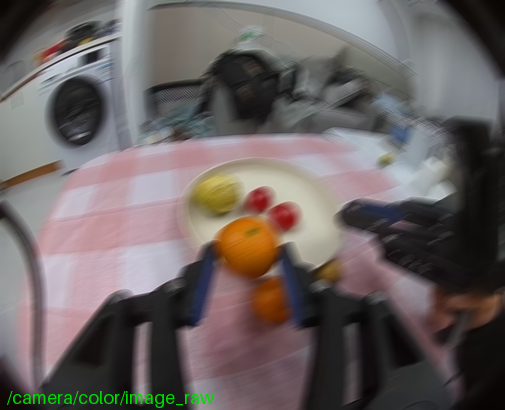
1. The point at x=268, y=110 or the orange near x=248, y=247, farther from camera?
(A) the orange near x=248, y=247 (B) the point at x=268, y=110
(B)
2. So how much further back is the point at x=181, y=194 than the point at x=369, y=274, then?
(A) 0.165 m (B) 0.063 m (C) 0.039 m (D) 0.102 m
(D)
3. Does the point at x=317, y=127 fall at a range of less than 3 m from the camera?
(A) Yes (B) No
(A)
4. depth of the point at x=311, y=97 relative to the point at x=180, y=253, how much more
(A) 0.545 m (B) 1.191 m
(B)
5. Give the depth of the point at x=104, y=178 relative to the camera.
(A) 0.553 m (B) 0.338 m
(B)
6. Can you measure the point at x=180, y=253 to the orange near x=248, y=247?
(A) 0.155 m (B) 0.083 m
(A)
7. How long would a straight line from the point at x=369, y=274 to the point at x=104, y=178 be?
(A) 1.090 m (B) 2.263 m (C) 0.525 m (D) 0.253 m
(C)
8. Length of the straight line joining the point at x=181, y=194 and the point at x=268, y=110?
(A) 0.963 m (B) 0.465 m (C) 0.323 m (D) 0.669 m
(A)
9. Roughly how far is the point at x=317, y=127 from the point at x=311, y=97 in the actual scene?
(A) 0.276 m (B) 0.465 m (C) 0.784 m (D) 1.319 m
(A)
